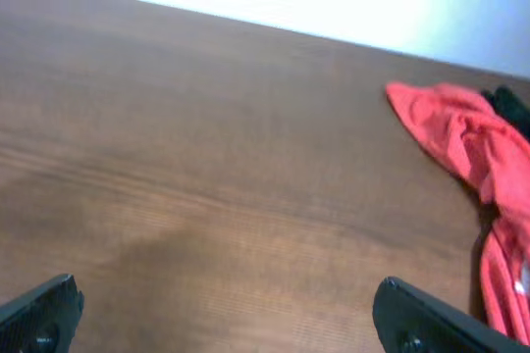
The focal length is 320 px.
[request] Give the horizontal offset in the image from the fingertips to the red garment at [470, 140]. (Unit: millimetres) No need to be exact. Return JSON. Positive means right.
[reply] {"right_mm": 269}
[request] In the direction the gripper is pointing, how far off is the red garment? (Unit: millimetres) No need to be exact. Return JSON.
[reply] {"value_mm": 266}
